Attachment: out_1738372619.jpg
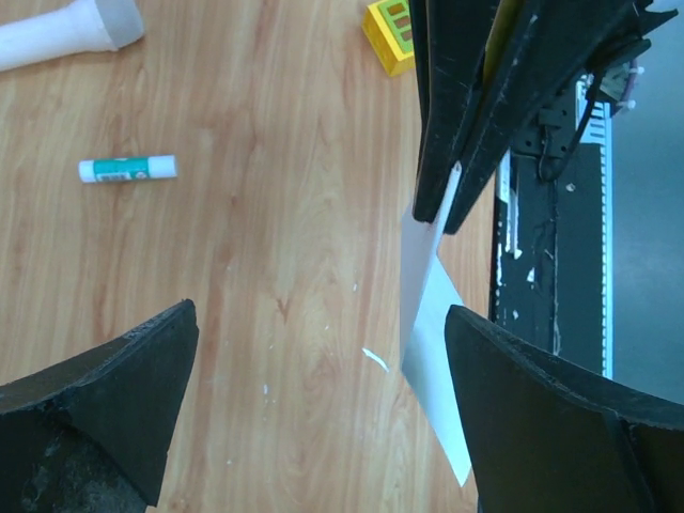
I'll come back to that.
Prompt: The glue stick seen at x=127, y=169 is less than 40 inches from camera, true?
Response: Yes.

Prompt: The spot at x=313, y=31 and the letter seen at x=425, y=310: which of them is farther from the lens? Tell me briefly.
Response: Farther: the spot at x=313, y=31

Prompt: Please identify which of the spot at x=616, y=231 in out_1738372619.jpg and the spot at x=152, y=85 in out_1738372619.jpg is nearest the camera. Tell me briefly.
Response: Going with the spot at x=152, y=85 in out_1738372619.jpg.

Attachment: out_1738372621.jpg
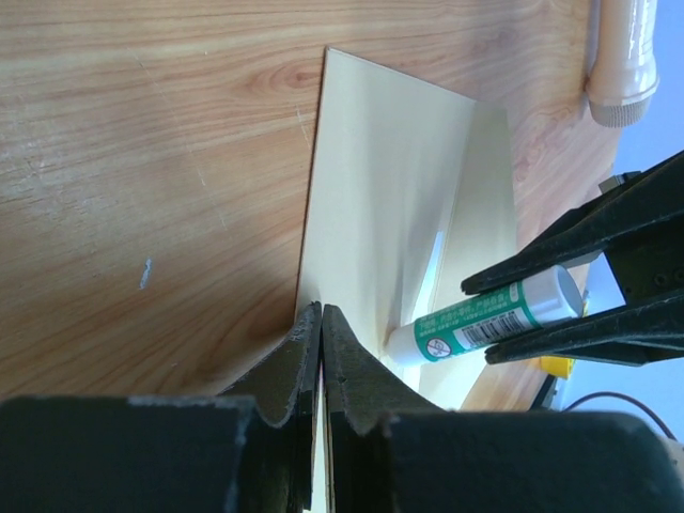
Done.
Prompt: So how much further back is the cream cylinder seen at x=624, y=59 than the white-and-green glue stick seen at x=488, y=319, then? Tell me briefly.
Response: 7.1 inches more distance.

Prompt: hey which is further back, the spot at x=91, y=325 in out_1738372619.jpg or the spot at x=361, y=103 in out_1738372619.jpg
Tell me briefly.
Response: The spot at x=361, y=103 in out_1738372619.jpg is the more distant one.

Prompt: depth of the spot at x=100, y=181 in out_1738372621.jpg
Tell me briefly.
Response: Close to 3.4 inches.

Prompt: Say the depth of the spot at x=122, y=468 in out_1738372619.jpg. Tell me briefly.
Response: 3.6 inches, roughly.

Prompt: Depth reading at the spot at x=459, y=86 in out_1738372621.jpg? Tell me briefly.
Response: The spot at x=459, y=86 in out_1738372621.jpg sits about 7.9 inches away.

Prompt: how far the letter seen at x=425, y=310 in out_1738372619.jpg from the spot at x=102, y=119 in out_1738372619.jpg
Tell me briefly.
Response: Approximately 15.5 inches.

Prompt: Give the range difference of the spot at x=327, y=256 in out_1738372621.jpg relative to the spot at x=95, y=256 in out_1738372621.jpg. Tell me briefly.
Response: The spot at x=327, y=256 in out_1738372621.jpg sits 2.5 inches further back.

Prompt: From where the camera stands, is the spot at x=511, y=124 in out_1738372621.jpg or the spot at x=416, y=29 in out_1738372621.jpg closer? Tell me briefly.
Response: The spot at x=416, y=29 in out_1738372621.jpg is closest.

